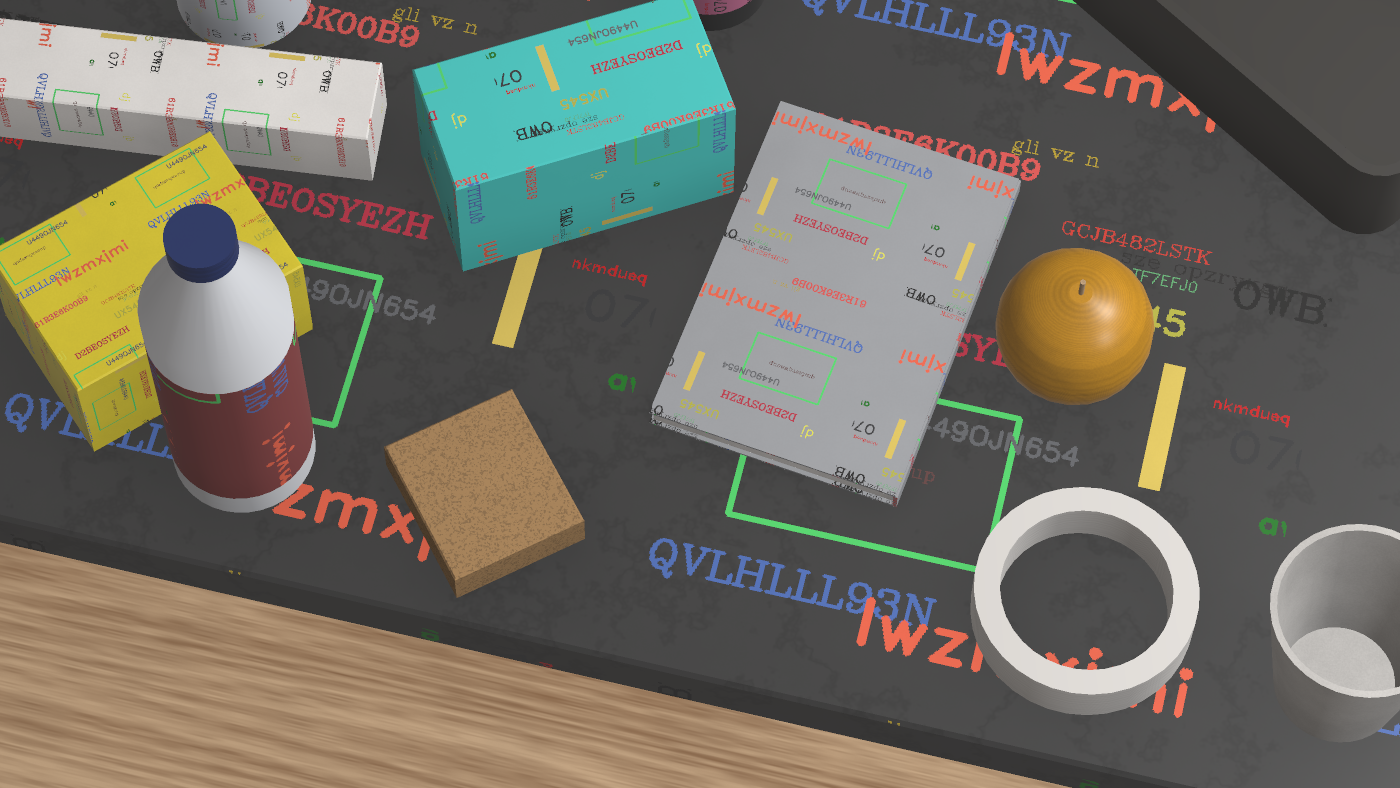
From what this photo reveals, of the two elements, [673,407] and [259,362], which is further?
[673,407]

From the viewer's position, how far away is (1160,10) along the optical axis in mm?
1940

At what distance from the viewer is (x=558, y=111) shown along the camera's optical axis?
1882mm

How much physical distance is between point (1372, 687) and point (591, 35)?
17.87 inches

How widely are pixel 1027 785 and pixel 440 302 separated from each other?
40.10 inches

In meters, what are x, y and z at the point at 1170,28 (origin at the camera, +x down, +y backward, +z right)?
(-0.169, -1.944, 0.218)

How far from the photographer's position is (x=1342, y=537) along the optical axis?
5.886 ft

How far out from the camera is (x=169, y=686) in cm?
286.5

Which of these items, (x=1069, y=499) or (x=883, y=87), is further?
(x=883, y=87)

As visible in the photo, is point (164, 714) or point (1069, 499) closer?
point (1069, 499)

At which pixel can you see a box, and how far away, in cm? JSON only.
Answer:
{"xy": [484, 493], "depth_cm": 186.2}

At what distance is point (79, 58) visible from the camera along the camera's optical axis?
1.937 meters

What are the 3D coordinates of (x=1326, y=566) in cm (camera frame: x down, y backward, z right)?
(7.4, -181.1, 27.0)

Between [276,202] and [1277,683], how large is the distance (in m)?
0.512

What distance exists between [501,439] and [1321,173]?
15.57 inches

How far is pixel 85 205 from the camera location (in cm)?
187.7

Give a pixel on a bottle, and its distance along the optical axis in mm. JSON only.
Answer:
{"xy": [226, 364], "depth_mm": 1752}

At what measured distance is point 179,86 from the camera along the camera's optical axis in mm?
1931

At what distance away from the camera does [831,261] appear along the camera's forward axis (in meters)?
1.925
